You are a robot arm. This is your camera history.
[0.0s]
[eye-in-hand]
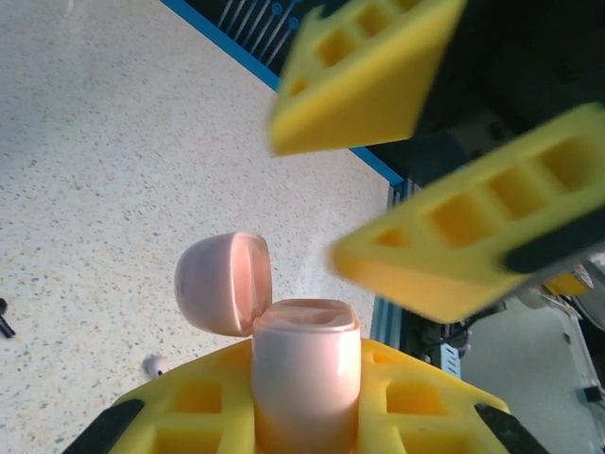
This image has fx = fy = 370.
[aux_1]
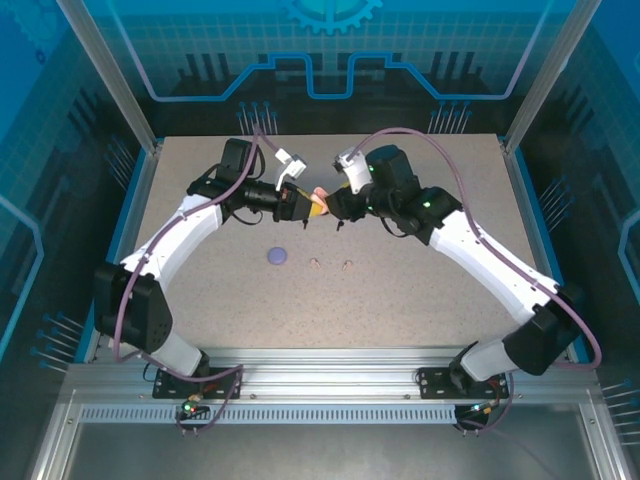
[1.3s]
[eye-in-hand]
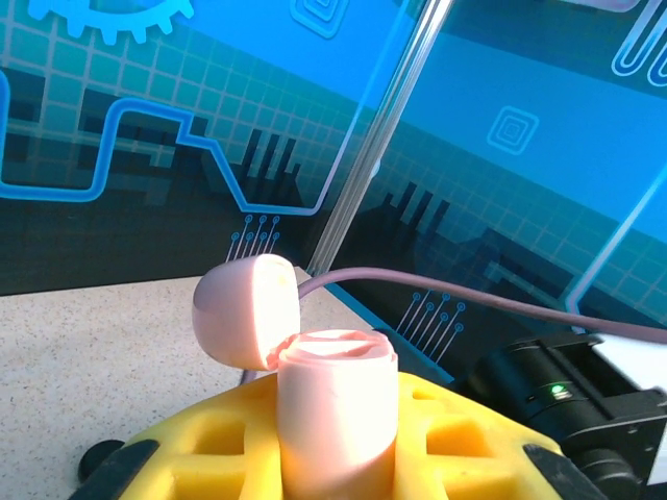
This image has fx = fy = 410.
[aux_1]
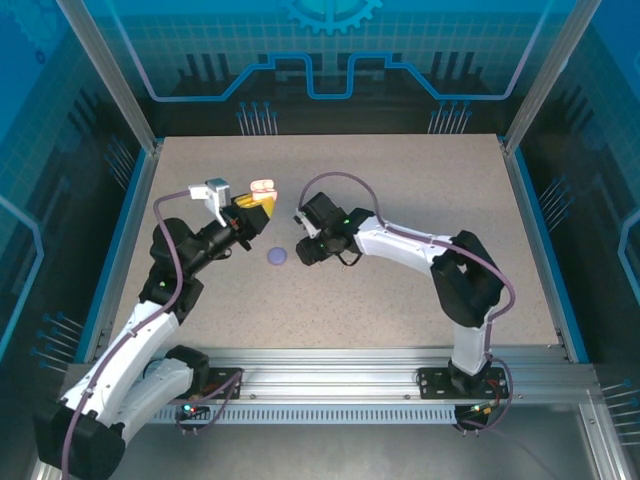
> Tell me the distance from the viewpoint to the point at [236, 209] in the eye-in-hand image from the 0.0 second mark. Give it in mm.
About 462 millimeters.
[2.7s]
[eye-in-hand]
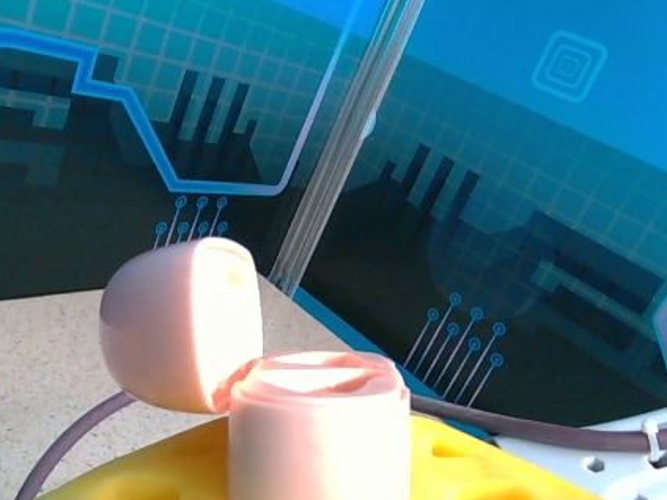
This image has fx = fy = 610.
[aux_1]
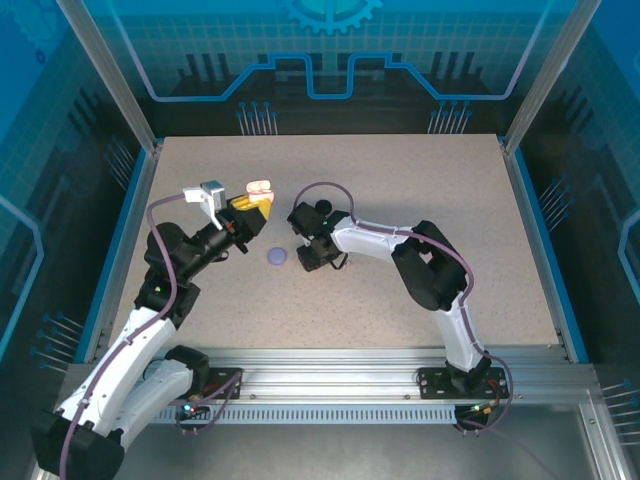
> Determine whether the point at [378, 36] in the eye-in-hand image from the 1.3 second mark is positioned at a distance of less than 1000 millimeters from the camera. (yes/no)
Yes.
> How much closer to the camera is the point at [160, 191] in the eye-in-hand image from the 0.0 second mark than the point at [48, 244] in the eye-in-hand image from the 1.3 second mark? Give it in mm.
132 millimeters.
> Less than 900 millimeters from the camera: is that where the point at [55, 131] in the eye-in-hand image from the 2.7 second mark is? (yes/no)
Yes.
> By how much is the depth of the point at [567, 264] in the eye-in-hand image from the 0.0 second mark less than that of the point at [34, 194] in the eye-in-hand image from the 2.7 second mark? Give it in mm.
562 millimeters.
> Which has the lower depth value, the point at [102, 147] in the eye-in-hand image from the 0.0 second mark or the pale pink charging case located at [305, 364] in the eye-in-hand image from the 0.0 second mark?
The pale pink charging case located at [305, 364] in the eye-in-hand image from the 0.0 second mark.
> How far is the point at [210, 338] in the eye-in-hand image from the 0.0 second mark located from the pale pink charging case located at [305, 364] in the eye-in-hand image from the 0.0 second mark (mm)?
About 321 millimeters.
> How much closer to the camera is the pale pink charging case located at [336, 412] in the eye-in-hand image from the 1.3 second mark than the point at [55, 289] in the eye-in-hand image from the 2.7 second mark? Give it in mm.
656 millimeters.
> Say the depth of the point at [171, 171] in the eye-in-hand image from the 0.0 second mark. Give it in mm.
About 434 millimeters.
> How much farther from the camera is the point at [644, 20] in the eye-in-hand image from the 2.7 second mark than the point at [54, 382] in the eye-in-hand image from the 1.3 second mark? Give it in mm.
266 millimeters.
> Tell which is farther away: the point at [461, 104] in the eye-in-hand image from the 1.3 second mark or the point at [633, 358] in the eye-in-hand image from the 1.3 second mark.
The point at [461, 104] in the eye-in-hand image from the 1.3 second mark.
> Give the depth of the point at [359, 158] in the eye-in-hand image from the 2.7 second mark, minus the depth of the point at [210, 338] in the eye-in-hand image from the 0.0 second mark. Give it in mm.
606 millimeters.
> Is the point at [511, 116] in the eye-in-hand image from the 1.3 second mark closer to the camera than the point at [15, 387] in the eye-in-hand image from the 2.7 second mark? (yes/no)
No.
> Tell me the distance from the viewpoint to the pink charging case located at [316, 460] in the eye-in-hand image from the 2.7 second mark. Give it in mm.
About 59 millimeters.
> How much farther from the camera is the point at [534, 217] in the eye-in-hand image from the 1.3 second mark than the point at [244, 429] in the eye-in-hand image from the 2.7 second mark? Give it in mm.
671 millimeters.
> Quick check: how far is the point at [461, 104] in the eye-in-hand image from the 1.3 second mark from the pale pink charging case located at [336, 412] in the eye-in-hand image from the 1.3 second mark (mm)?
About 850 millimeters.
